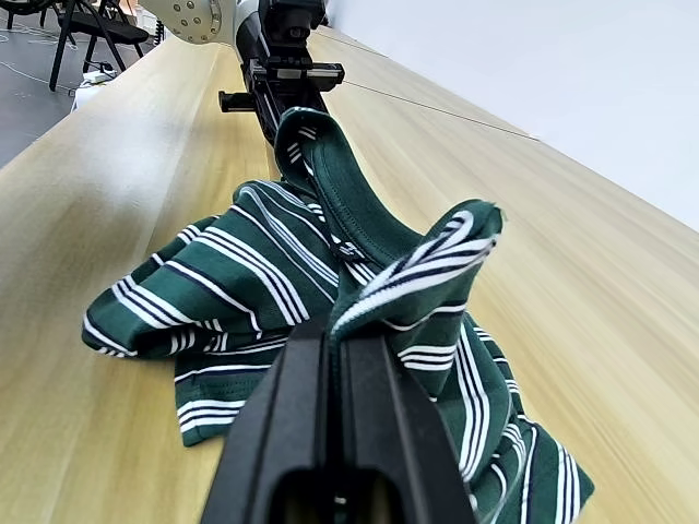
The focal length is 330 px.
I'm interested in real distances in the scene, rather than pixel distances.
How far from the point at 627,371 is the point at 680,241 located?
1.365 feet

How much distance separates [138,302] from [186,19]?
0.976 ft

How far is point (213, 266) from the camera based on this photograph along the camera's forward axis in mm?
143

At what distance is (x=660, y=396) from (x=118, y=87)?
22.96 inches

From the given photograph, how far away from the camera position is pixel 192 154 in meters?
0.302

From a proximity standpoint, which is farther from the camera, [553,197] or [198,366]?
[553,197]

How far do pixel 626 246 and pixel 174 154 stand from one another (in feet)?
1.746

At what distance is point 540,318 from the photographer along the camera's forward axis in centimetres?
26.6

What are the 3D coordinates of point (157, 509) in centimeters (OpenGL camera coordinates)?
(-6.7, -7.9, -11.5)

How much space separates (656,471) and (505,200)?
33.6 centimetres

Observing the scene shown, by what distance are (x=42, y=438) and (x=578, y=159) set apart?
91.7cm

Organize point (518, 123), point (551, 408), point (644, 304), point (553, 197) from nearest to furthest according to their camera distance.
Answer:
point (551, 408)
point (644, 304)
point (553, 197)
point (518, 123)

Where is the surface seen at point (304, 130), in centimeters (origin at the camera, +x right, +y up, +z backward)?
(-2.7, 8.7, -19.2)

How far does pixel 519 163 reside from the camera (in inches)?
23.45

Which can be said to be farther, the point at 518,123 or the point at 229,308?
the point at 518,123

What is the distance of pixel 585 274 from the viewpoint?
0.340 metres

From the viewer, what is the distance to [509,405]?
157 mm

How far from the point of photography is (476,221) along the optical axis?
78mm

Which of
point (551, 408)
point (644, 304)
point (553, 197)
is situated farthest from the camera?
point (553, 197)

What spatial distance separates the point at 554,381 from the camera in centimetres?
21.7

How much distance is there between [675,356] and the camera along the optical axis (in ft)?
0.894

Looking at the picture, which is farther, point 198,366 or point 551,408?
point 551,408

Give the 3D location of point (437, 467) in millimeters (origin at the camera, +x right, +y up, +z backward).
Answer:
(15, -31, -56)
